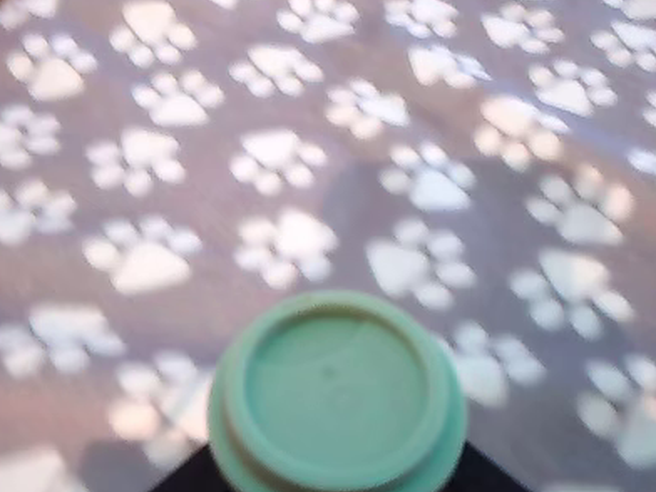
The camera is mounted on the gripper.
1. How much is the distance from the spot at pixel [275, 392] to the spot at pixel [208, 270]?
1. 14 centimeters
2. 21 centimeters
1.
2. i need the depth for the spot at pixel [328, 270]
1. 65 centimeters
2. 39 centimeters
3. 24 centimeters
3.
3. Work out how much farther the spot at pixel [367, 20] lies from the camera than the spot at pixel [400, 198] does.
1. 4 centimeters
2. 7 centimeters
2.
